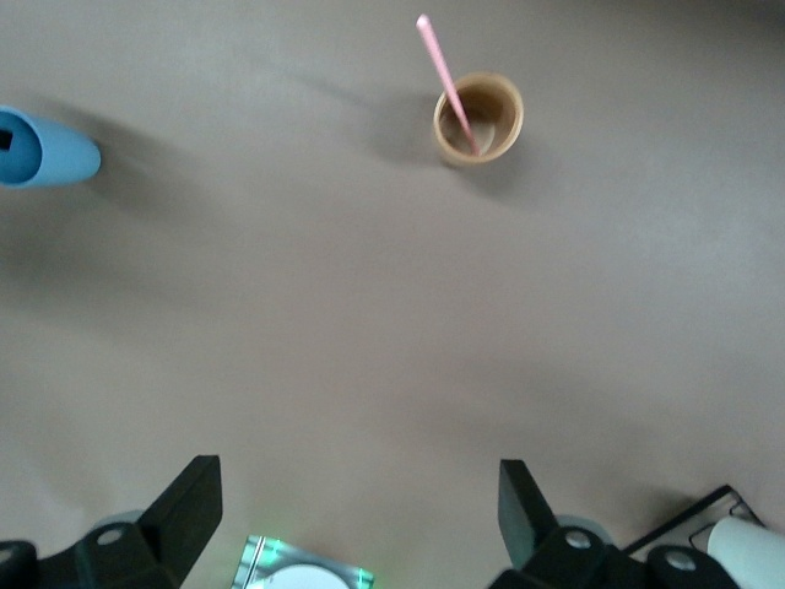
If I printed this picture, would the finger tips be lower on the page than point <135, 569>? no
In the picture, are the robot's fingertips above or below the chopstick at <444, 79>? below
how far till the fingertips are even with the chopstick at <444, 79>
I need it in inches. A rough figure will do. 11 inches
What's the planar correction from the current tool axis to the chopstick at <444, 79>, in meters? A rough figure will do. right 0.06 meters and up 0.22 meters
